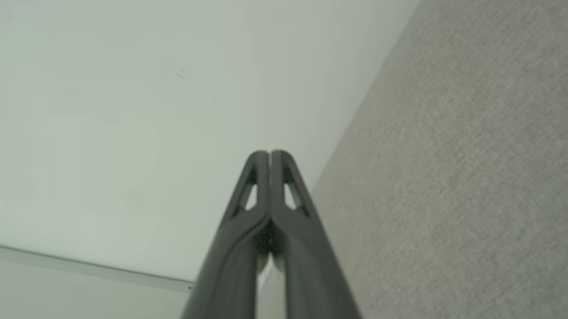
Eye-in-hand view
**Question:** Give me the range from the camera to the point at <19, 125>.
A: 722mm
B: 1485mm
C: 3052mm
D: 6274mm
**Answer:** A

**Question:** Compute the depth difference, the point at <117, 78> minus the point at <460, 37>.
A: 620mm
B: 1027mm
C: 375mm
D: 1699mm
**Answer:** C

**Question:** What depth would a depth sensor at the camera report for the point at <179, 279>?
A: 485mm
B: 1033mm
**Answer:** B

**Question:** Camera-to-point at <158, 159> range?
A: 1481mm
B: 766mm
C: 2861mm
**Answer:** B

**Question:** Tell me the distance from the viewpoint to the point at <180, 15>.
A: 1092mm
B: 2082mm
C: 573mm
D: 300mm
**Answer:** C

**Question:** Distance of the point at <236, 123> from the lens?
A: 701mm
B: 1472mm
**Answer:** A

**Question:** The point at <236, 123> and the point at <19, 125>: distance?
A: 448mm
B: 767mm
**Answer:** A

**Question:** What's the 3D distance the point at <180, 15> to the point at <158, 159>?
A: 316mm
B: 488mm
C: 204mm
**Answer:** A

